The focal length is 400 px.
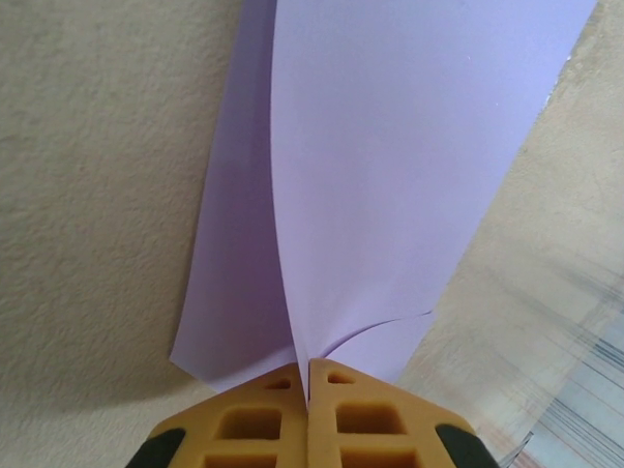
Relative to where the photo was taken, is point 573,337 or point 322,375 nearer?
point 322,375

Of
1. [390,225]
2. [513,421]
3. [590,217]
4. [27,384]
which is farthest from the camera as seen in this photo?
[513,421]

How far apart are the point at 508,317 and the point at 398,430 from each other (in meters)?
0.19

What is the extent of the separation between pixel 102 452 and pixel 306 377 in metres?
0.05

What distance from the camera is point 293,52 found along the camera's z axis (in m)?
0.07

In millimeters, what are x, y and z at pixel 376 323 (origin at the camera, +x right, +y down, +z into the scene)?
(21, 29, 132)

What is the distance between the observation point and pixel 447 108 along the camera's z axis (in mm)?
101

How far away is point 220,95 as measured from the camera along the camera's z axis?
0.06m

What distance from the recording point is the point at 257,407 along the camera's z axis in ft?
0.23

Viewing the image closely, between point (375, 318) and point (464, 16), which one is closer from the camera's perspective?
point (464, 16)

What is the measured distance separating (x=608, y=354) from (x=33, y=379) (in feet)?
2.36

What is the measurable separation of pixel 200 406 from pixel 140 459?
0.60 inches

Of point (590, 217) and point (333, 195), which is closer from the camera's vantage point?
point (333, 195)

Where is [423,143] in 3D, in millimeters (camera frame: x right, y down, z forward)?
(28, -23, 101)

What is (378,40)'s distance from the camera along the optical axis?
0.255 ft

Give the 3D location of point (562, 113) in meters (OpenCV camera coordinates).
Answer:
(0.088, -0.042, 0.141)

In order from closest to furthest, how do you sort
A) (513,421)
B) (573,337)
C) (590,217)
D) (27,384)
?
(27,384) → (590,217) → (573,337) → (513,421)

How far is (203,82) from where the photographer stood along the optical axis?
61 mm

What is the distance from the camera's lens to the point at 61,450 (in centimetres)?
8.0

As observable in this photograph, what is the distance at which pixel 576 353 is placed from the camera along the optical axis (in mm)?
488

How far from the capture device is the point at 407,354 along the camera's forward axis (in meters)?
0.16

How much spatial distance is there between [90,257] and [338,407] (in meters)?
0.05

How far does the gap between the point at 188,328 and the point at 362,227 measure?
0.05 metres
